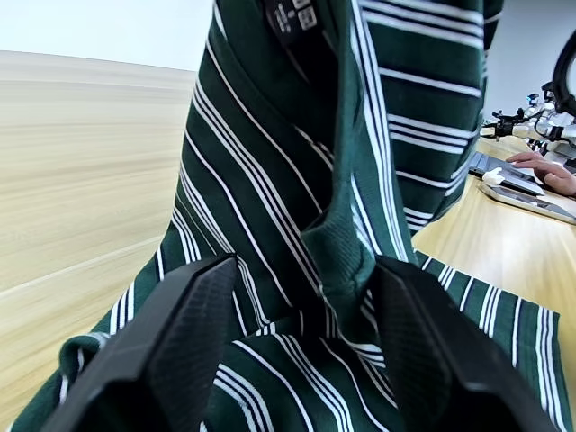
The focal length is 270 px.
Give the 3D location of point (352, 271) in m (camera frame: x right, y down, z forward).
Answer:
(0.019, 0.012, 0.086)

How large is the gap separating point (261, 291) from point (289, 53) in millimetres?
101

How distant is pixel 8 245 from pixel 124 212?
0.227 feet

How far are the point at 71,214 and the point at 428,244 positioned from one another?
30.5 centimetres

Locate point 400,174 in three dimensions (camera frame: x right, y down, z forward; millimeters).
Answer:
(46, -25, 114)

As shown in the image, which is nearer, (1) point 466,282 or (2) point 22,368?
(2) point 22,368

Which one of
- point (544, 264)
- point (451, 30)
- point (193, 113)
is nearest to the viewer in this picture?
point (451, 30)

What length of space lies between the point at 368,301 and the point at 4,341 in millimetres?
156

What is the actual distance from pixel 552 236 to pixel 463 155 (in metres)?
0.40

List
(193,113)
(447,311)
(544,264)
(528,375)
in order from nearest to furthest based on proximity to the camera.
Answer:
(447,311) < (193,113) < (528,375) < (544,264)

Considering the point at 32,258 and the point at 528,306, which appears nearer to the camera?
the point at 32,258

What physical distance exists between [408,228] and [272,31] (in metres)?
0.09

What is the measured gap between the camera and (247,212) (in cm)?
12.9

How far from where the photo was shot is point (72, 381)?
0.341 ft

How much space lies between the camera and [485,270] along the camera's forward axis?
259 mm

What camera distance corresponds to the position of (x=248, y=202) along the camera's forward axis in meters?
0.13

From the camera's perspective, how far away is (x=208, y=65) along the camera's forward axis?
4.43 inches

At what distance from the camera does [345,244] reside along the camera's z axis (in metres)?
0.08

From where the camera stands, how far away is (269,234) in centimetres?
12.7

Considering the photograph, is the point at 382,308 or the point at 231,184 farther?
the point at 231,184

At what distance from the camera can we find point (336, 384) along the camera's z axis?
12.7cm

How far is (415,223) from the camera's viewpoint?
12.5 centimetres

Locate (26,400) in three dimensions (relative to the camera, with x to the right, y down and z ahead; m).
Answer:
(-0.102, 0.064, 0.102)
